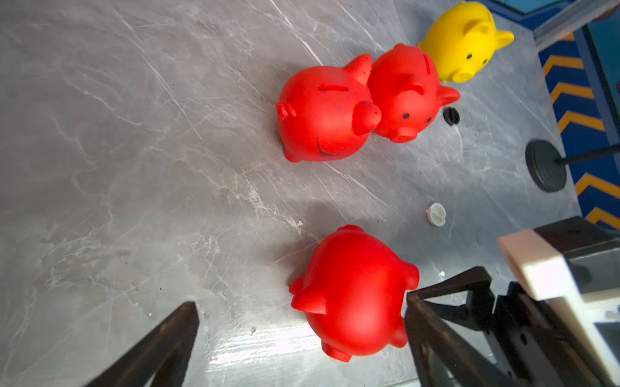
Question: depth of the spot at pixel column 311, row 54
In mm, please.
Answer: Its depth is about 345 mm.

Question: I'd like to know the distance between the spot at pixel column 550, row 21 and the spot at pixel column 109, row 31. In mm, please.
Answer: 1022 mm

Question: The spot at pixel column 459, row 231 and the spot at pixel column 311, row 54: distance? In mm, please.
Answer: About 373 mm.

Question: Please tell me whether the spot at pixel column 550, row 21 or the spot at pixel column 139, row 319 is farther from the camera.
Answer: The spot at pixel column 550, row 21 sits farther back.

